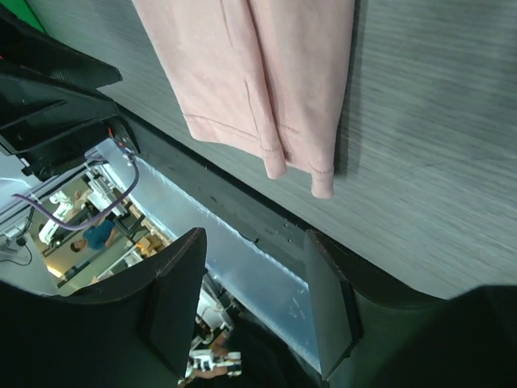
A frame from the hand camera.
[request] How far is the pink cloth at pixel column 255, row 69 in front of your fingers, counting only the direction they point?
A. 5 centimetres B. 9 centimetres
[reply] B
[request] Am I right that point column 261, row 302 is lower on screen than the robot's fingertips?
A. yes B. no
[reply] A
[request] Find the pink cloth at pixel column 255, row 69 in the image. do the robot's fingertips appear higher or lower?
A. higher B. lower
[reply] B
